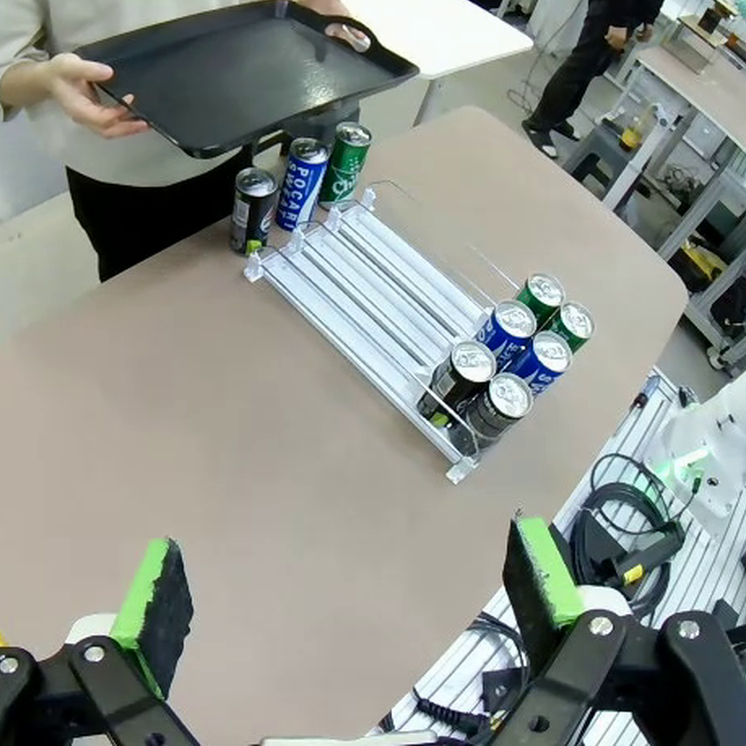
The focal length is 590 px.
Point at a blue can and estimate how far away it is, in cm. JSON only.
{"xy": [507, 330], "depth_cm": 61.9}
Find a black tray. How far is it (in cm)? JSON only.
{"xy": [215, 78], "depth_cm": 66.4}
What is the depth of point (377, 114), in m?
2.51
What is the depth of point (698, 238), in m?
2.29
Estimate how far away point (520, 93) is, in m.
3.00
